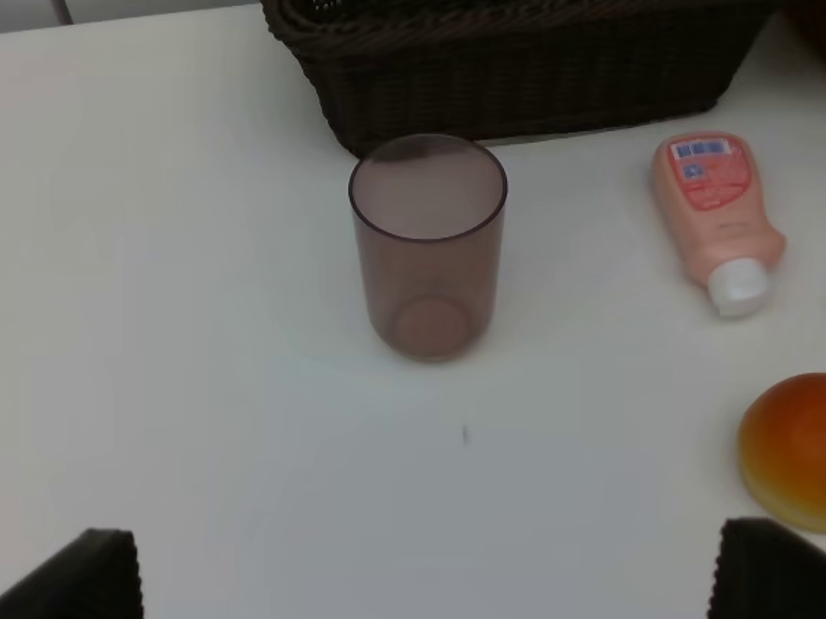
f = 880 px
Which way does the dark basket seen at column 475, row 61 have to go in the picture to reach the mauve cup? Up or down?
Down.
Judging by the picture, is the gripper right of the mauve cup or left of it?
Left.
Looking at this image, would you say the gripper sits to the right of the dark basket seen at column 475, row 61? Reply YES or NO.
NO.
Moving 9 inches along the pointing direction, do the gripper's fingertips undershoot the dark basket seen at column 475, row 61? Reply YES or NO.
YES.
